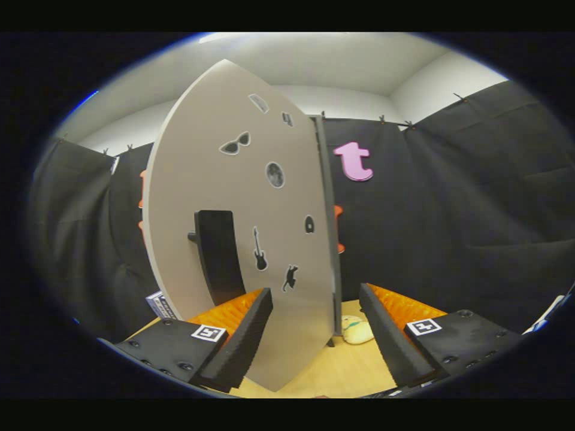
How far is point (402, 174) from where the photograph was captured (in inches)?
37.12

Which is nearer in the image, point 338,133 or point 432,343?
point 432,343

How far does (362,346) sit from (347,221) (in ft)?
2.152

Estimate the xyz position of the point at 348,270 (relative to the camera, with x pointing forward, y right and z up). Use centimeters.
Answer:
(92.0, 30.3, -32.2)

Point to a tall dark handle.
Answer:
[218,255]

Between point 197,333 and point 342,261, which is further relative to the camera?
point 342,261

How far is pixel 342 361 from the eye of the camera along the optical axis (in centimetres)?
43.3

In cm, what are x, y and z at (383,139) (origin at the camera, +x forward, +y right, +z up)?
(96.2, 53.7, 51.5)

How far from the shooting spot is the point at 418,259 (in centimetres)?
88.8

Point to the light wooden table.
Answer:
[343, 372]

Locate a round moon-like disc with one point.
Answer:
(275, 175)

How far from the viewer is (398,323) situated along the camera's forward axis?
0.255 ft

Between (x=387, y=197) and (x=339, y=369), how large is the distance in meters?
0.926

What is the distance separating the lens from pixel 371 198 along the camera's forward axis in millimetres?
934

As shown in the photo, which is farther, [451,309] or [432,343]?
[451,309]

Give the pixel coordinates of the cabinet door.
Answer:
[240,236]

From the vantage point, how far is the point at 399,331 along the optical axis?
0.069m

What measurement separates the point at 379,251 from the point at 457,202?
0.523 meters

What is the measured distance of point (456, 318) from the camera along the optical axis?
0.057 m

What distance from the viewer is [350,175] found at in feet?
3.073

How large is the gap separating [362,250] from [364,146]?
0.646m
